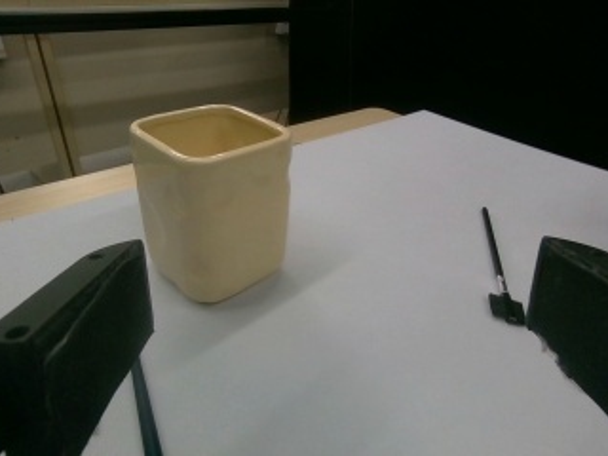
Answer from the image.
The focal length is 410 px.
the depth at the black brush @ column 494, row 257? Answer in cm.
34.8 centimetres

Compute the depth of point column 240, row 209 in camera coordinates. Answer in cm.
24.9 centimetres

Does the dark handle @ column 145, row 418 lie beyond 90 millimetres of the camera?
yes

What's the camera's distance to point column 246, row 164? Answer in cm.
23.7 centimetres

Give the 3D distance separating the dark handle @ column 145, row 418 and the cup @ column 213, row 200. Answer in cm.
12.0 centimetres

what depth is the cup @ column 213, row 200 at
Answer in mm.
232 millimetres

